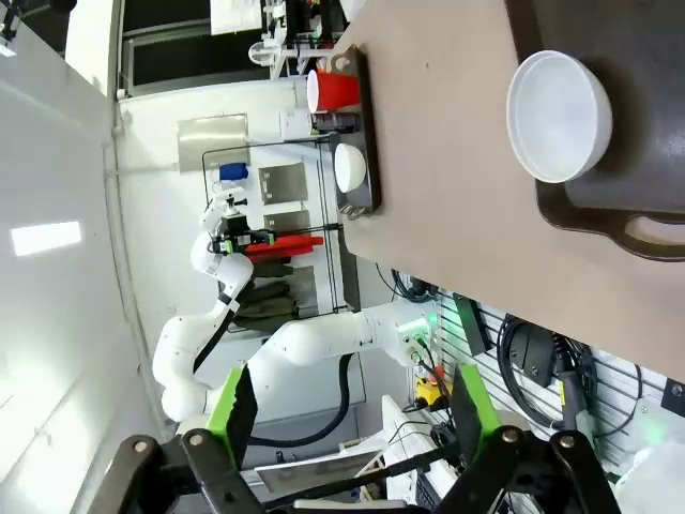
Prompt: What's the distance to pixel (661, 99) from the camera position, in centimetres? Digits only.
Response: 20.8

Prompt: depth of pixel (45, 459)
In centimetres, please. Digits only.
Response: 178.7

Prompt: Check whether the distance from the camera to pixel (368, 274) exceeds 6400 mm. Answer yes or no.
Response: No.

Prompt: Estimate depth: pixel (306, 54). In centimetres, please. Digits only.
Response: 254.9

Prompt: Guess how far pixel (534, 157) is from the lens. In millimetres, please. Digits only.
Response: 328

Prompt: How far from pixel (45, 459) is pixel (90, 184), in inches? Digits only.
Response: 93.6

